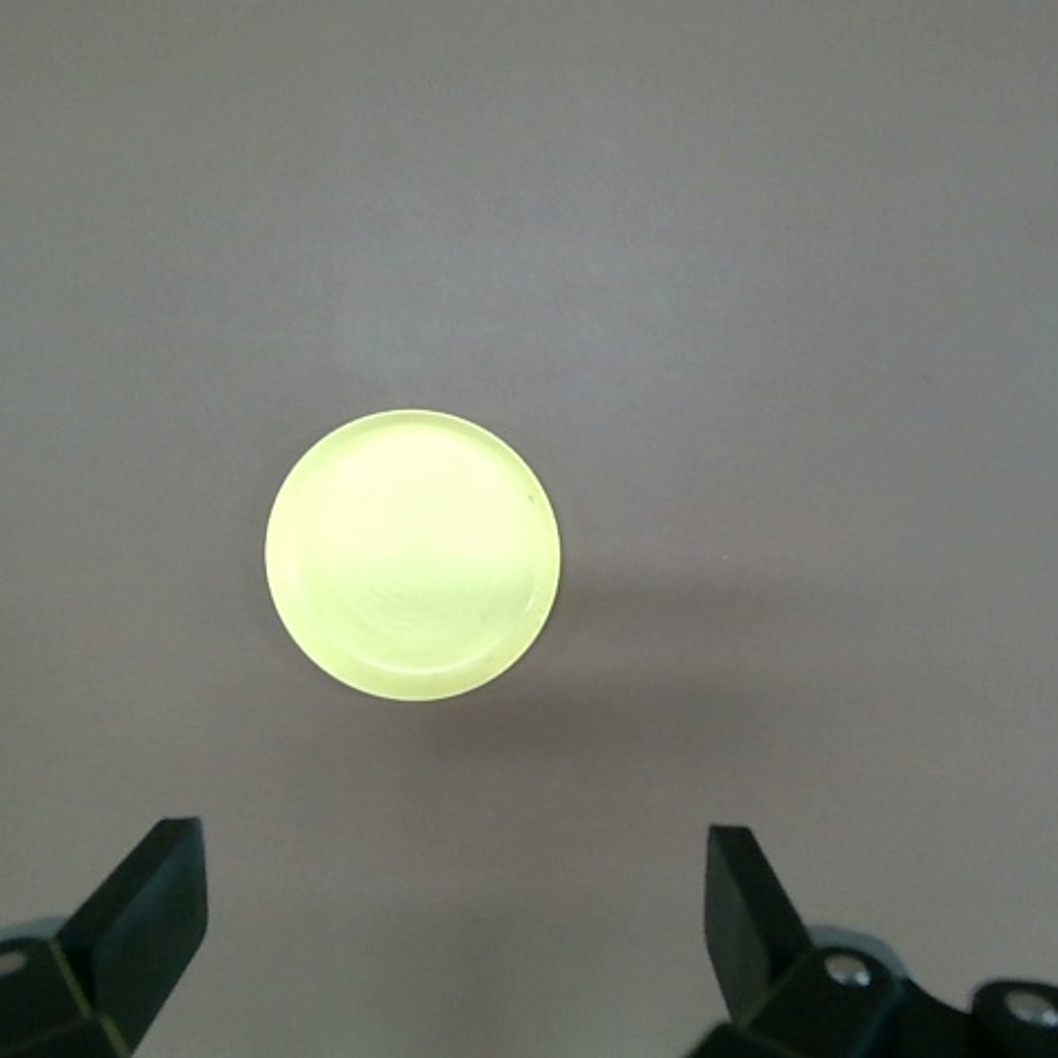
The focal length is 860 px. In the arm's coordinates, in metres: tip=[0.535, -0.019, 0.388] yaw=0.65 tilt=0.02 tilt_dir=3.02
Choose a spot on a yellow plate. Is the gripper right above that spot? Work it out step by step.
Yellow plate: at (413, 556)
Going straight down, the gripper lands at: (507, 564)
Offset right in the image: about -0.061 m
Offset up in the image: about 0.006 m
Image right, in the arm's axes = (cos(yaw), sin(yaw)) = (cos(0.65), sin(0.65)) = (0.796, 0.605)
Image up, in the arm's axes = (-sin(yaw), cos(yaw)) = (-0.605, 0.796)
Move = offset right * image right + offset up * image up = -0.061 * (0.796, 0.605) + 0.006 * (-0.605, 0.796) = (-0.052, -0.032) m
New position = tip + move = (0.535, -0.019) + (-0.052, -0.032) = (0.483, -0.051) m
Length of the move = sqrt((-0.052)^2 + (-0.032)^2) = 0.061 m
Lined up (within 0.02 m)? 0.061 >= 0.02, so no
